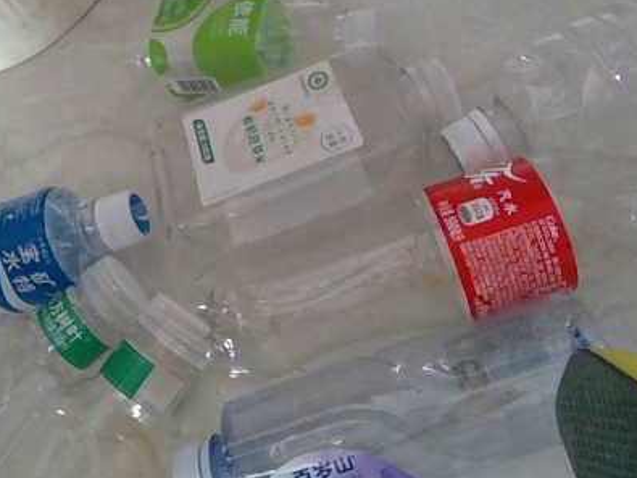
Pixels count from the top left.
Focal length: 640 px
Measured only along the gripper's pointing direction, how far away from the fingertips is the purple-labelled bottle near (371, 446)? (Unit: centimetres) 9.7
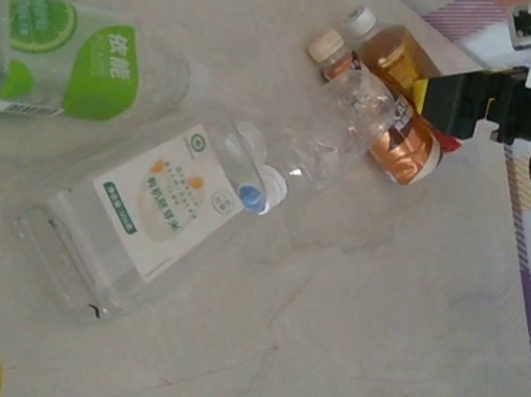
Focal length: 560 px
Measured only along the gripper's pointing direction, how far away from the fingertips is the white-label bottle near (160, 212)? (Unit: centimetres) 19.0
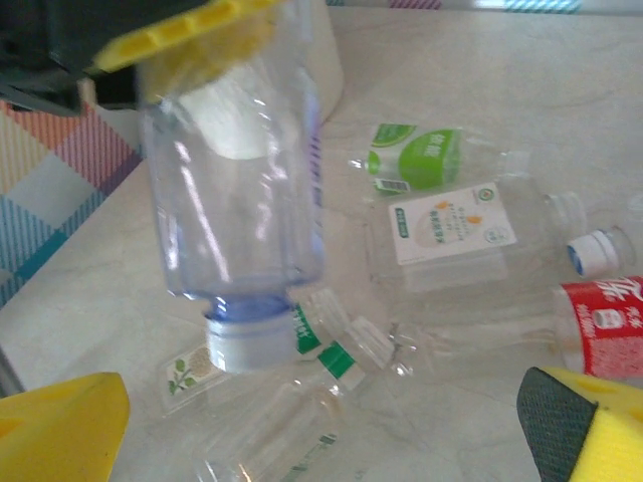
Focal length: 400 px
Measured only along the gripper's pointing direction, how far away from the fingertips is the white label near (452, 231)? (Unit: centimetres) 21.1
